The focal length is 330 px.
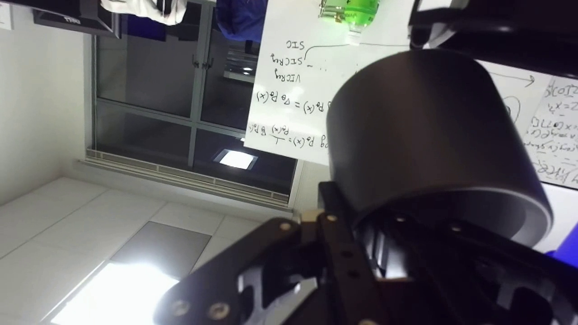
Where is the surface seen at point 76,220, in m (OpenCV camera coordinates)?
(-1.789, 0.480, 2.796)

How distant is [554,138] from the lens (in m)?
1.169

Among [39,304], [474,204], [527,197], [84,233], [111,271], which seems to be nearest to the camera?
[527,197]

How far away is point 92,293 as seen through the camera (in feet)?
7.052

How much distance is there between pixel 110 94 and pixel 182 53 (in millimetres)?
901

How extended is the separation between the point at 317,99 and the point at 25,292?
2335 mm

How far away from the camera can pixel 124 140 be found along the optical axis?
3.553m

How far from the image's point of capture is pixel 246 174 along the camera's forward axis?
3452mm

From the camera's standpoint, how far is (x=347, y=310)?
0.240ft

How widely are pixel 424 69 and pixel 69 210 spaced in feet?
11.182

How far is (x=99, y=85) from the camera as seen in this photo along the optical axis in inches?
129.22

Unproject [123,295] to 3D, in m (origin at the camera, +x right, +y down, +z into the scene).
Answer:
(-1.083, 0.864, 2.180)

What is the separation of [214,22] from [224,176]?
147.0 cm

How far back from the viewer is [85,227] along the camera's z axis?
9.017 feet

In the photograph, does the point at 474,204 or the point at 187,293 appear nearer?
the point at 187,293

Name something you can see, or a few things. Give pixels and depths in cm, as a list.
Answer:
- tilted vessel (420, 131): 13.8 cm

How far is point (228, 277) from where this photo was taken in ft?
0.306

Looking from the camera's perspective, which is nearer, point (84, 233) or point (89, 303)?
point (89, 303)
